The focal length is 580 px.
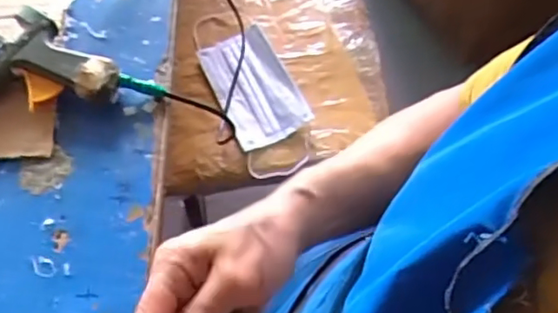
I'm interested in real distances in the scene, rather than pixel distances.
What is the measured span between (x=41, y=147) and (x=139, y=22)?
0.150m

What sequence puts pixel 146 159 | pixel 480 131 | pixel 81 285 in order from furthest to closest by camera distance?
pixel 146 159 → pixel 81 285 → pixel 480 131

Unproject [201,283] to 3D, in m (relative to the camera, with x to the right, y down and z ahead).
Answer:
(-0.042, 0.069, 0.312)

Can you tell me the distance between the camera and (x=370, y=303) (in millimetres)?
258

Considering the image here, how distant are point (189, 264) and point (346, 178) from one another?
0.122 m

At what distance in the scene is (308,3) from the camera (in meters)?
0.793

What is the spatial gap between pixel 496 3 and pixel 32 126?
1.047 m

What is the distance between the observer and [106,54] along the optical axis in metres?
0.509

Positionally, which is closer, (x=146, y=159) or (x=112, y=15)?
(x=146, y=159)

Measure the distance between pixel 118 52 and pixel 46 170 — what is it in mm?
127

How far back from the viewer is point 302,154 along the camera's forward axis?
0.690 m

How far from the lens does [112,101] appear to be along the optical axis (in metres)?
0.474

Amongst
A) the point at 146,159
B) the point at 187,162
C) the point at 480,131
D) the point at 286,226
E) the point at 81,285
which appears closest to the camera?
the point at 480,131

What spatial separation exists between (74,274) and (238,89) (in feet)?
1.239

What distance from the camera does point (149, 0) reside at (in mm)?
535

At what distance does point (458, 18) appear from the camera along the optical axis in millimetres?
1264

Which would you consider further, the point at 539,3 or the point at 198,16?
the point at 539,3

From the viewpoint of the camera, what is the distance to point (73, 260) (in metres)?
0.414

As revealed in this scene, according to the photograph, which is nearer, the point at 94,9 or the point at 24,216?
the point at 24,216

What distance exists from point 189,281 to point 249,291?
0.106 ft

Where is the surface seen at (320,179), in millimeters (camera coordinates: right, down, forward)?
(25, 14, 363)

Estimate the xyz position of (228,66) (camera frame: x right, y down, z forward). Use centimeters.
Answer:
(-6.6, -11.6, 74.3)

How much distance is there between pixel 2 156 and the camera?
1.467ft
